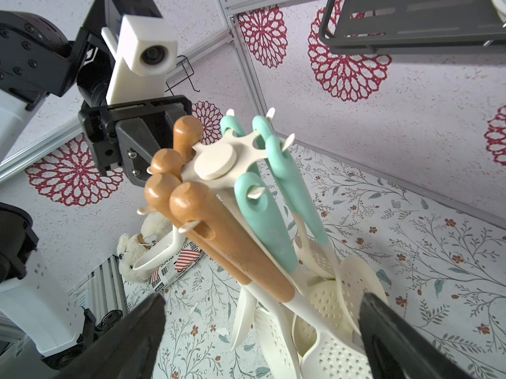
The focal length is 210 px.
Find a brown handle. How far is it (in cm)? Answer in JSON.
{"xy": [168, 162], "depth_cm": 13.7}
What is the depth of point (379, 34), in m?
0.329
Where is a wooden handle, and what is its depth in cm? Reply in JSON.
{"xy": [187, 127], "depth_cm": 15.0}
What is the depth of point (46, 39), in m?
0.197
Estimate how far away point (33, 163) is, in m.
0.534
